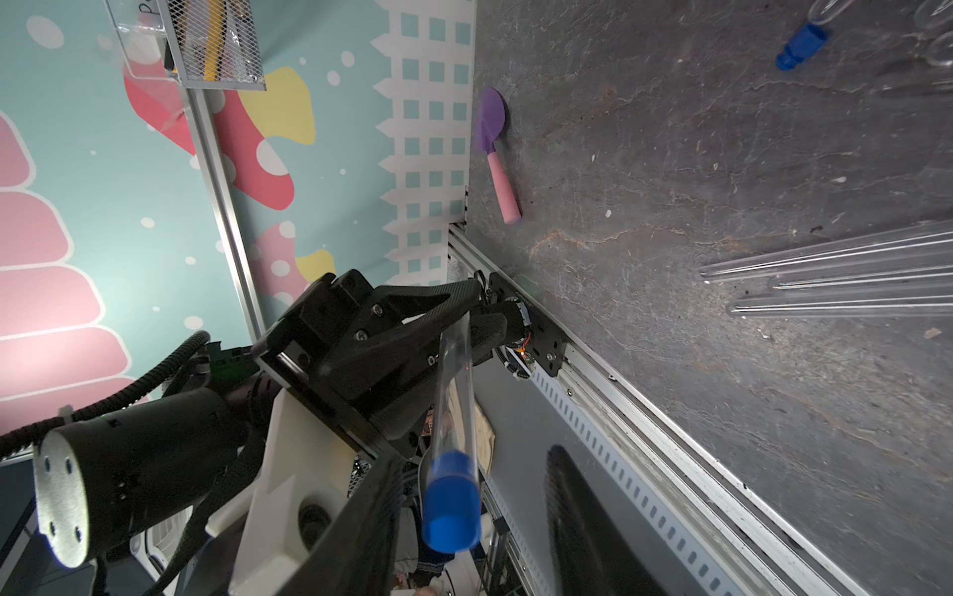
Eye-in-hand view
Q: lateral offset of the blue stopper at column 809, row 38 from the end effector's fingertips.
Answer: Right by 19.6 cm
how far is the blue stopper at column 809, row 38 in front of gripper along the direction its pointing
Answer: Approximately 17.3 cm
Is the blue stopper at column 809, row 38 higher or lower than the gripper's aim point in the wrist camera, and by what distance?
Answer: Up by 12.3 cm
